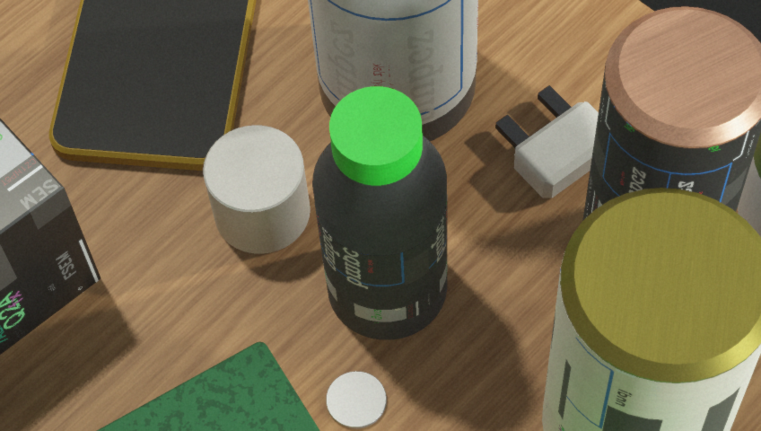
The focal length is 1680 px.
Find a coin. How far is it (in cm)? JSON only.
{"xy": [355, 400], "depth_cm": 62.3}
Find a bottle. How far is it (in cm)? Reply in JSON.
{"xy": [381, 215], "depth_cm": 55.9}
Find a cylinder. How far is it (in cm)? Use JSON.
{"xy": [257, 189], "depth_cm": 62.9}
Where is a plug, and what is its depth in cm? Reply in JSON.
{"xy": [554, 145], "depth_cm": 65.7}
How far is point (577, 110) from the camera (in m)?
0.664
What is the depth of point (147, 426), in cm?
58.4
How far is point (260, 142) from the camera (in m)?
0.639
